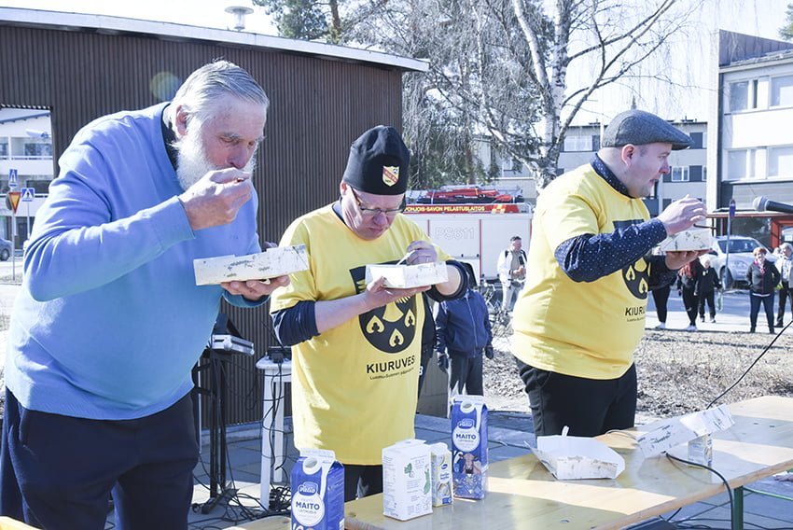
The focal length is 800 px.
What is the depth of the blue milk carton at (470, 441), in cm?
228.5
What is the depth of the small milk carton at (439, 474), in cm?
220.3
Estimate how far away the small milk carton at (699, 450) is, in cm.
269.3
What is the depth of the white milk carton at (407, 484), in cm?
209.8
